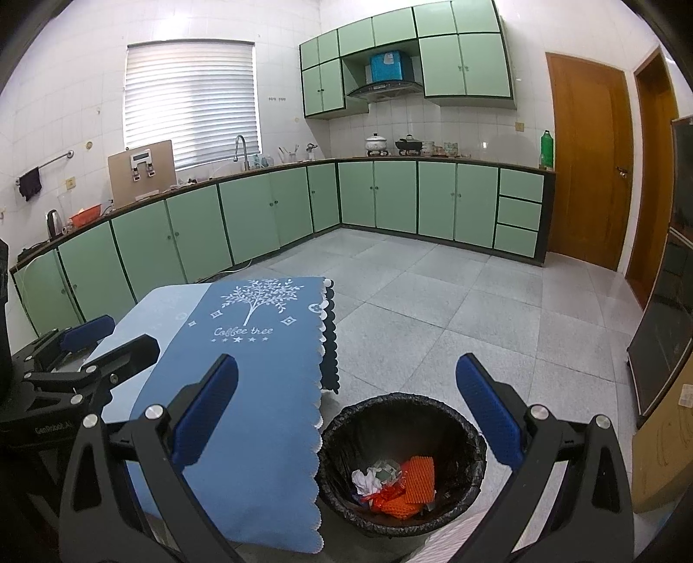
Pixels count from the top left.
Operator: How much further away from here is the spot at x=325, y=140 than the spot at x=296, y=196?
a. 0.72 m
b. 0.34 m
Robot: a. 0.72 m
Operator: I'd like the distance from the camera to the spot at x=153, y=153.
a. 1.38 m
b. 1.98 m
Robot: a. 1.38 m
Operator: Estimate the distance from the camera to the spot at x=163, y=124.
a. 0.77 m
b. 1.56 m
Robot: b. 1.56 m
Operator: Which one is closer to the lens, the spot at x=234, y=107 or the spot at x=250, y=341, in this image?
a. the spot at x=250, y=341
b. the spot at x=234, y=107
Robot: a. the spot at x=250, y=341
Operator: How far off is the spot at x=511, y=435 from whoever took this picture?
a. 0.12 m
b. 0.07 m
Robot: b. 0.07 m
